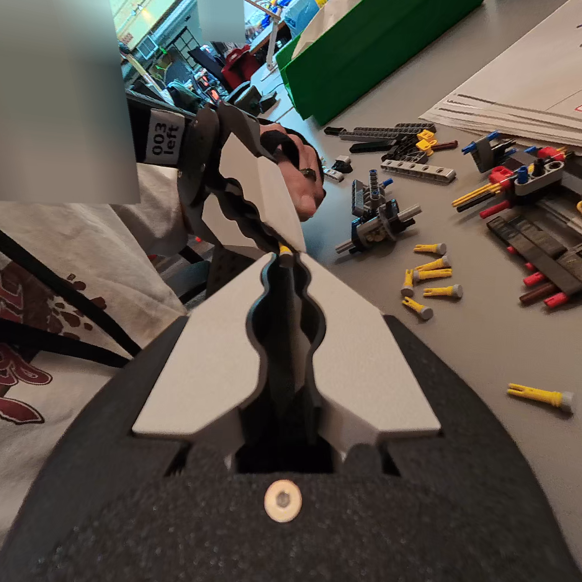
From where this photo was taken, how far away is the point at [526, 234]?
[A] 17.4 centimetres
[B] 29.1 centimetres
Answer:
A
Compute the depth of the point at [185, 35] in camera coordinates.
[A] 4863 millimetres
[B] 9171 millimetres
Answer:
A
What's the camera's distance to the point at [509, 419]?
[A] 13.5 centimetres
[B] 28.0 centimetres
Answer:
A
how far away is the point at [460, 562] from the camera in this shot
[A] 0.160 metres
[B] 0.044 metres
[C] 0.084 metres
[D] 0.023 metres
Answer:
B
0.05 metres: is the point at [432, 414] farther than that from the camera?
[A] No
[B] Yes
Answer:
B
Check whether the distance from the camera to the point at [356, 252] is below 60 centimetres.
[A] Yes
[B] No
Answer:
A
